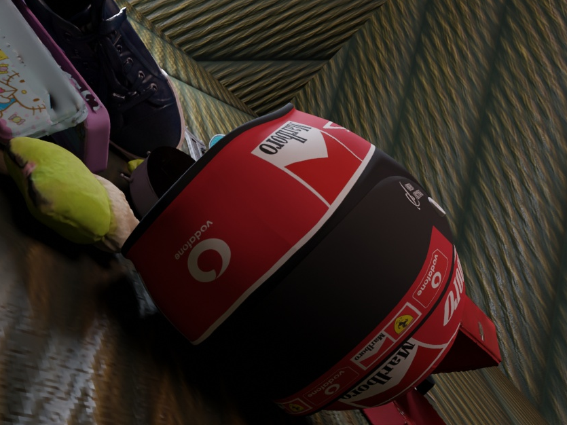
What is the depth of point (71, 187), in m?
0.423
